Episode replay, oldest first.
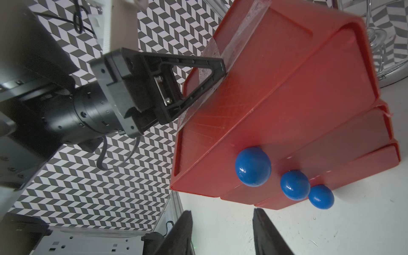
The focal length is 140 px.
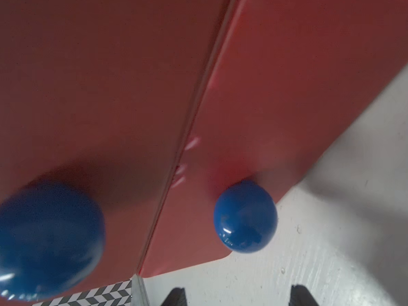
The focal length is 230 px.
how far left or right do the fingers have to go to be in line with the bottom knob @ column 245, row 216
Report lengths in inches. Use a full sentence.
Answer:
For the fingers to line up with the bottom knob @ column 245, row 216, the hand should shift 0.3 in right.
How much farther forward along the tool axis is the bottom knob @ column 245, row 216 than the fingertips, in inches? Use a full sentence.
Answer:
Along the tool axis, the bottom knob @ column 245, row 216 sits beyond the tool tip by 0.5 in.
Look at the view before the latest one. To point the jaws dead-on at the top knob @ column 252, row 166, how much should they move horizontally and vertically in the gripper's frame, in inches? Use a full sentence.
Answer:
Getting the TCP in line with the top knob @ column 252, row 166 takes 1.1 in right and 0.6 in up.
